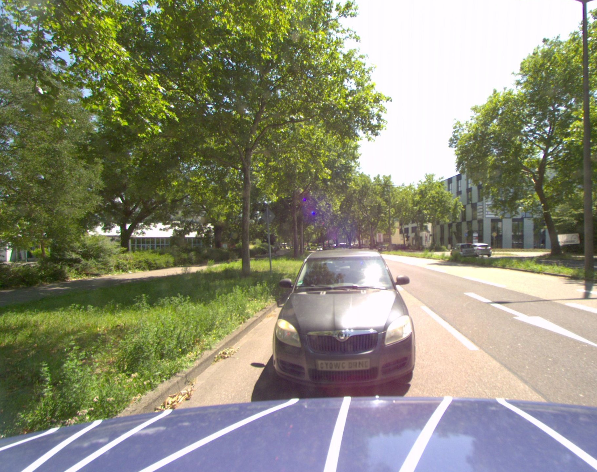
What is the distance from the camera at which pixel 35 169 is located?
12.5m

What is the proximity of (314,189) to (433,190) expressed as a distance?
106 ft

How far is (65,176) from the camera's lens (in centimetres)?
1444

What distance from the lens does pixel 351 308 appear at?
3429 millimetres

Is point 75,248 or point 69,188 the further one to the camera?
point 75,248

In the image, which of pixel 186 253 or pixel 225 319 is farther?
pixel 186 253

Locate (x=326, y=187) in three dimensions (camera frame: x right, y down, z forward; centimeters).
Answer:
(316, -479, 2982)

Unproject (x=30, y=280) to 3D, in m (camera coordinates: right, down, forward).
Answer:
(-9.88, 1.72, 13.22)

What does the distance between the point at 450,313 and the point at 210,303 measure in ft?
19.9

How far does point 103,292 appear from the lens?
11005mm

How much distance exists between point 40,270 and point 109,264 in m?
3.29

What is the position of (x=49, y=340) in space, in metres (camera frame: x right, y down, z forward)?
(-4.00, 1.75, 5.67)

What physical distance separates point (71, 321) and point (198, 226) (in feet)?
114

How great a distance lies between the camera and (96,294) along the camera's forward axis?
10769mm

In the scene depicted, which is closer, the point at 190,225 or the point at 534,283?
the point at 534,283

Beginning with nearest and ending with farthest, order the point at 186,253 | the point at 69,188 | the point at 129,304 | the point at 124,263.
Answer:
the point at 129,304 → the point at 69,188 → the point at 124,263 → the point at 186,253

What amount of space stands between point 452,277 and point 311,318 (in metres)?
12.1

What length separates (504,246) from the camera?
54734 millimetres

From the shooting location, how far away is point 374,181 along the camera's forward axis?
4996 centimetres

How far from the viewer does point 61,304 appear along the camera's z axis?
860cm

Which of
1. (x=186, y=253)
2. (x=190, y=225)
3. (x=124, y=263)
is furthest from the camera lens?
(x=190, y=225)

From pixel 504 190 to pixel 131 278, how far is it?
108 ft

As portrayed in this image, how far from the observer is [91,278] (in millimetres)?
16202
